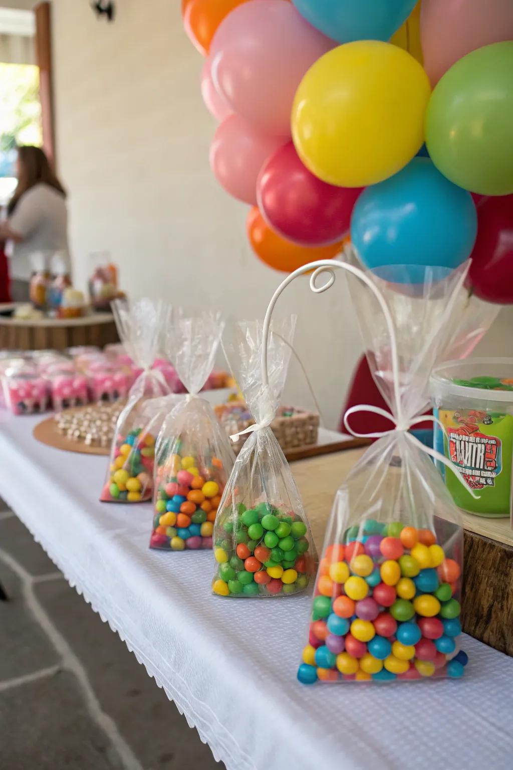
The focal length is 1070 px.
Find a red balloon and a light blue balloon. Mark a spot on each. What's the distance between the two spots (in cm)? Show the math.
Red balloon: at (302, 201), depth ≈ 215.5 cm
Light blue balloon: at (414, 225), depth ≈ 196.6 cm
Difference across the image ≈ 21.1 cm
Depth difference = 215.5 - 196.6 = 18.9 cm
Total distance = sqrt(difference across the image^2 + depth difference^2) = sqrt(21.1^2 + 18.9^2) = 28.3 cm
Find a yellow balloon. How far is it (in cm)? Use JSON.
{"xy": [360, 113], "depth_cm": 188.8}
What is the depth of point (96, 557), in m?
1.889
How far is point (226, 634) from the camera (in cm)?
155.4
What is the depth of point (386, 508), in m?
1.477
